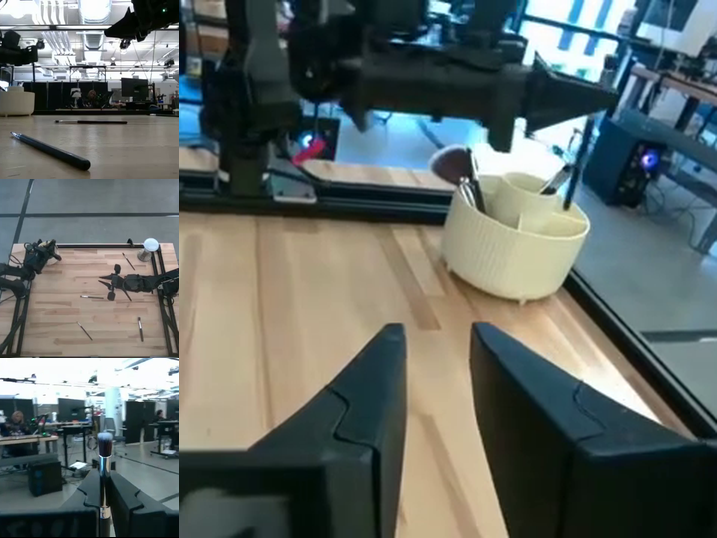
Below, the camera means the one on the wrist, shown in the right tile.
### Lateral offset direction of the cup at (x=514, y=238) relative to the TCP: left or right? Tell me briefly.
With respect to the fingers, the cup at (x=514, y=238) is located on the right.

